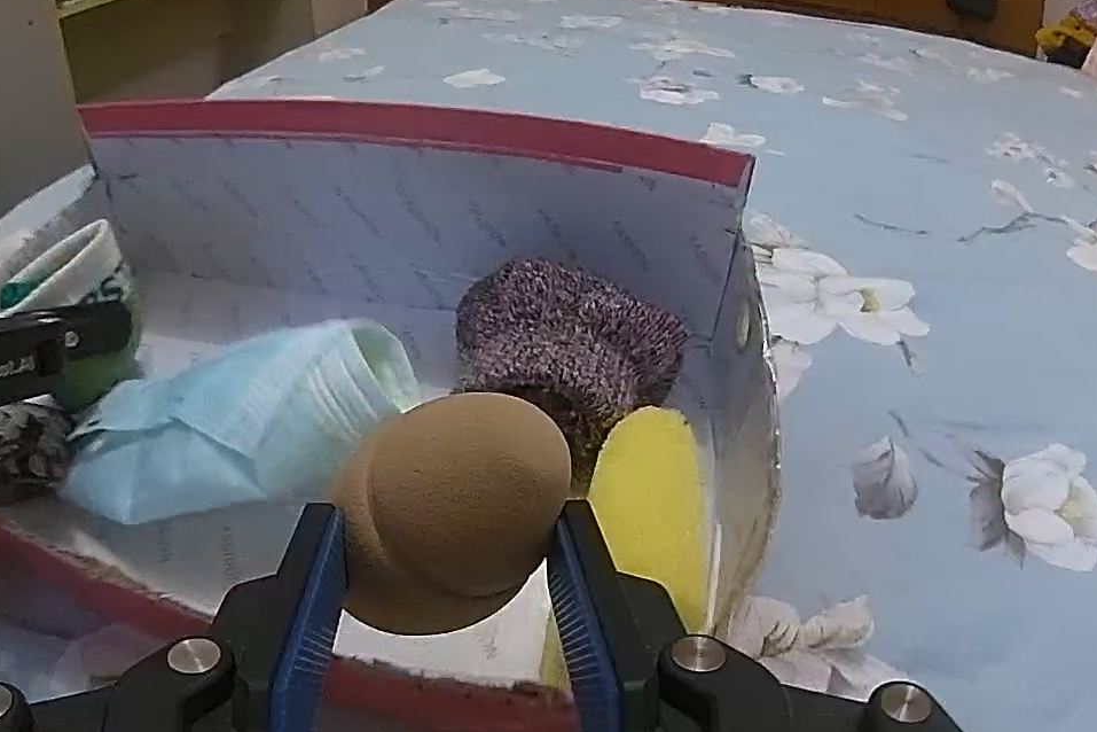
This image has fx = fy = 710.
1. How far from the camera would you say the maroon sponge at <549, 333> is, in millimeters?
Its depth is about 213 millimeters.
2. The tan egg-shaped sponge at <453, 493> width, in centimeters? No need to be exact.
It's about 4 centimeters across.
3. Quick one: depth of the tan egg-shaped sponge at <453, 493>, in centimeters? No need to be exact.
11 centimeters, roughly.
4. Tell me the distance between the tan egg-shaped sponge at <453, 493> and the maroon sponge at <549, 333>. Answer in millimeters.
Close to 110 millimeters.
